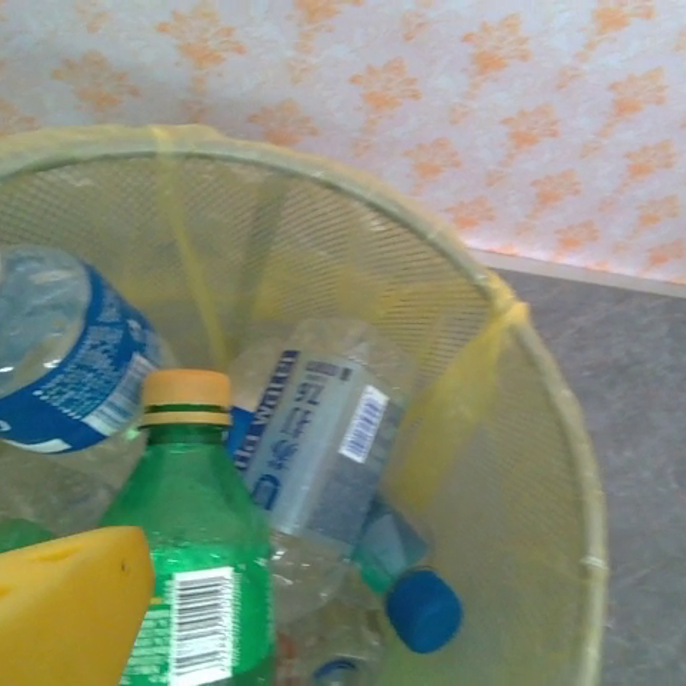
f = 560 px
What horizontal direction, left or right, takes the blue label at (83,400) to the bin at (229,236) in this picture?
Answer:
Right.
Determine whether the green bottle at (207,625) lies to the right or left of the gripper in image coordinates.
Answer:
Left.
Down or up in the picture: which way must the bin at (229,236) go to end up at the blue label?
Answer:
Down.
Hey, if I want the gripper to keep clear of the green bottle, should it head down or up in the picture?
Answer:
Up.
